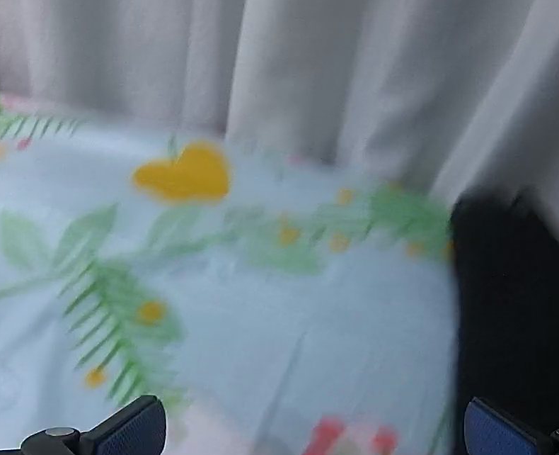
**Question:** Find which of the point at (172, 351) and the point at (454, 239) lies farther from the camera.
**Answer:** the point at (454, 239)

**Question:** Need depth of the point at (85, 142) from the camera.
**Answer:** 360 mm

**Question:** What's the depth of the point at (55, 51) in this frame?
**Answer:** 373 mm

